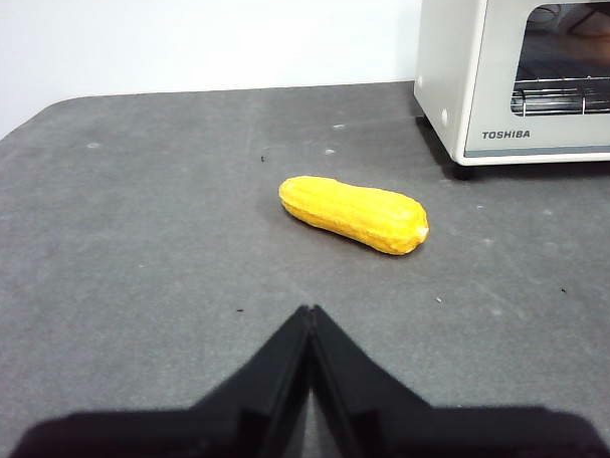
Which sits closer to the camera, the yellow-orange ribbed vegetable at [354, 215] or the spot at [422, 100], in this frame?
The yellow-orange ribbed vegetable at [354, 215]

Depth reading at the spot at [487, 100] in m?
0.385 meters

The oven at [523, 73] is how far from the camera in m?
0.373 meters

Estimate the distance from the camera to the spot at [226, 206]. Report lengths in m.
0.430 meters

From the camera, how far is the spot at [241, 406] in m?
0.079 meters

